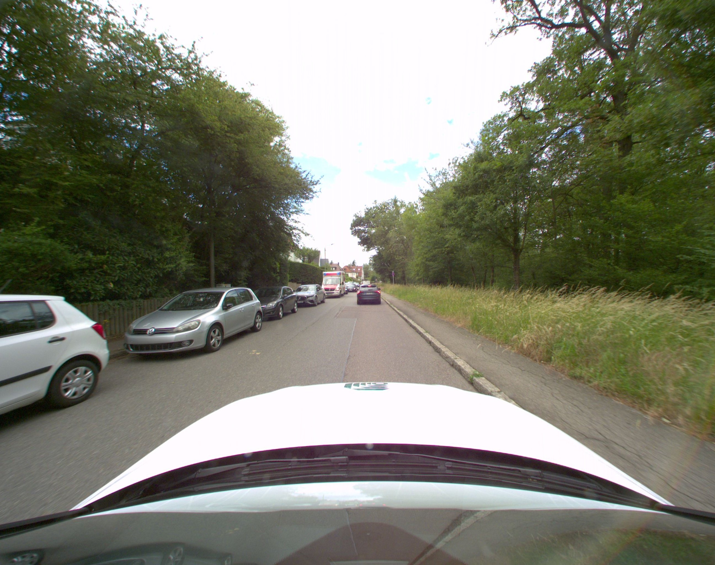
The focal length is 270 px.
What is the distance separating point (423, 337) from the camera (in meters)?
7.45

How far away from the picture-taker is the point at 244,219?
12.0m

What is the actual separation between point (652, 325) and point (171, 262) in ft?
42.0

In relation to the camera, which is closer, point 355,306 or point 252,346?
point 252,346

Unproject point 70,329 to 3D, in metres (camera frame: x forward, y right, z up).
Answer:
(3.51, -3.83, -0.63)

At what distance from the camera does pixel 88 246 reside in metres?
7.41

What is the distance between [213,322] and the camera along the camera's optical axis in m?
6.13

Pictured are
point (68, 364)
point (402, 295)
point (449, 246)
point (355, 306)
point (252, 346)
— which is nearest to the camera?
point (68, 364)

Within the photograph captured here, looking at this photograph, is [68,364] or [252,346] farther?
[252,346]

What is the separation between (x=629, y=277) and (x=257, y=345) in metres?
11.3

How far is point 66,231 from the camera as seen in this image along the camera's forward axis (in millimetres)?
6848

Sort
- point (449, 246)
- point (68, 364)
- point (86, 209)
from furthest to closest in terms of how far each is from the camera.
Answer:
1. point (449, 246)
2. point (86, 209)
3. point (68, 364)

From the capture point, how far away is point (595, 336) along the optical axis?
4.22m

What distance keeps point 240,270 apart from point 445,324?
12.1 meters

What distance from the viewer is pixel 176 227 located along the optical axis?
931 cm

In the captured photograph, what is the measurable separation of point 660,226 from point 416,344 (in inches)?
360

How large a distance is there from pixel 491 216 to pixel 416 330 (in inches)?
234

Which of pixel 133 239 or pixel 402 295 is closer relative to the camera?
pixel 133 239

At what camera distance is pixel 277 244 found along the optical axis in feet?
58.3

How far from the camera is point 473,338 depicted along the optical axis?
670cm

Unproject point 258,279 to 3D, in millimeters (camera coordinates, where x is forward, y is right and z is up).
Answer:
(17760, -6939, 60)

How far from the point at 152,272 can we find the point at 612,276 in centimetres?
1553

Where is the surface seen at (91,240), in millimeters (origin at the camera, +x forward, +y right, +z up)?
(7079, -7161, 1043)
